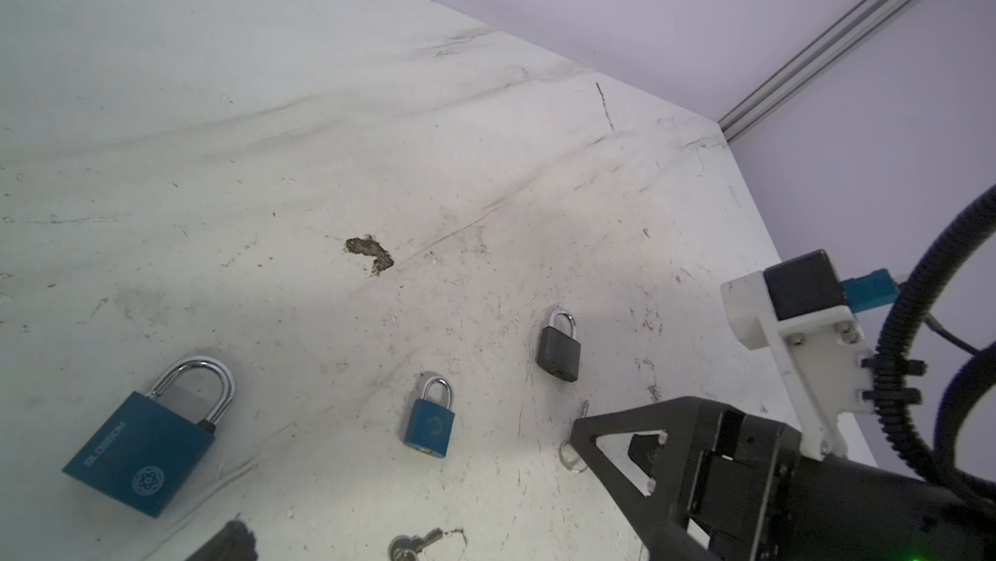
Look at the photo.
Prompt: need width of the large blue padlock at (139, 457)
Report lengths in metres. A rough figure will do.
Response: 0.04

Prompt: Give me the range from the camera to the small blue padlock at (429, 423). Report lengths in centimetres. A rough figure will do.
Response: 22

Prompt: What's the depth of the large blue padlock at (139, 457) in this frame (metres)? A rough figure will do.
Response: 0.16

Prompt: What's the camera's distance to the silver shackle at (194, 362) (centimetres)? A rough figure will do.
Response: 19

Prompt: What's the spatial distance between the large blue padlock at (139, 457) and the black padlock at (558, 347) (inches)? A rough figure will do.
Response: 9

